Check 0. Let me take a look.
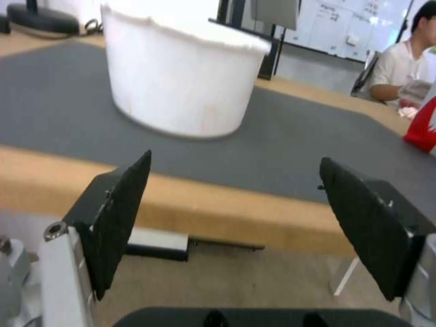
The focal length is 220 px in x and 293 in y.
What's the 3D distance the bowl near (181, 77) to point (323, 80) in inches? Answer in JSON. {"estimate_in": 127.9}
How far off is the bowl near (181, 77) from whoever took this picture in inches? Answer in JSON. {"estimate_in": 8.9}
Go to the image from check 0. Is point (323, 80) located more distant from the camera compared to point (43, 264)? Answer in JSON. {"estimate": true}
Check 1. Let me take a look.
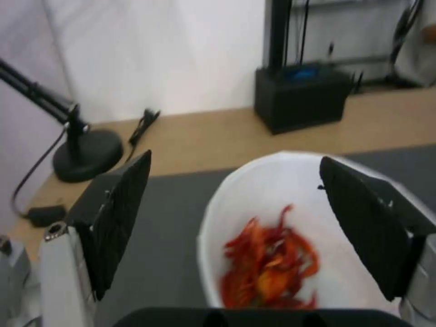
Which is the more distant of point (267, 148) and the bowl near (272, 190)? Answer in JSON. {"estimate": "point (267, 148)"}
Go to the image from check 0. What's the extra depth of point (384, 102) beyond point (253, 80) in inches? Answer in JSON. {"estimate_in": 59.4}
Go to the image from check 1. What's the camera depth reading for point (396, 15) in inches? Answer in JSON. {"estimate_in": 103.3}
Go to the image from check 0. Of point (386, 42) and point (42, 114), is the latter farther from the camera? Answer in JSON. {"estimate": false}
